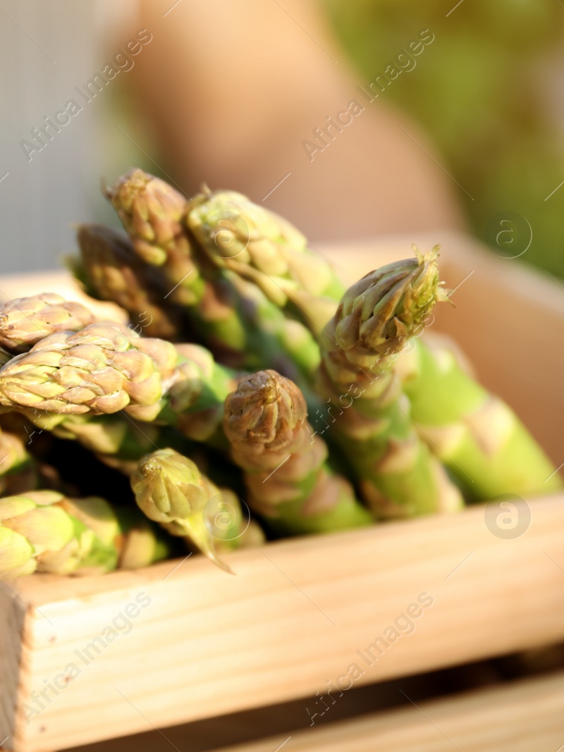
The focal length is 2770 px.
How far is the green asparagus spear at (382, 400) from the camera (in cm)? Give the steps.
Edges: (387, 264), (407, 518)
Real size ≈ 4.0 cm
Apparent size = √((407 − 387)² + (518 − 264)²) = 255 px
Distance from the camera = focal length × real size / apparent size = 2770 × 4.0 / 255 = 43.5 cm
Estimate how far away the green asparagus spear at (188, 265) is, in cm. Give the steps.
Edges: (121, 177), (282, 371)
Real size ≈ 4.1 cm
Apparent size = √((282 − 121)² + (371 − 177)²) = 252 px
Distance from the camera = focal length × real size / apparent size = 2770 × 4.1 / 252 = 45.1 cm
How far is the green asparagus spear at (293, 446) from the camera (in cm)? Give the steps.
Edges: (242, 378), (329, 532)
Real size ≈ 2.8 cm
Apparent size = √((329 − 242)² + (532 − 378)²) = 177 px
Distance from the camera = focal length × real size / apparent size = 2770 × 2.8 / 177 = 43.8 cm
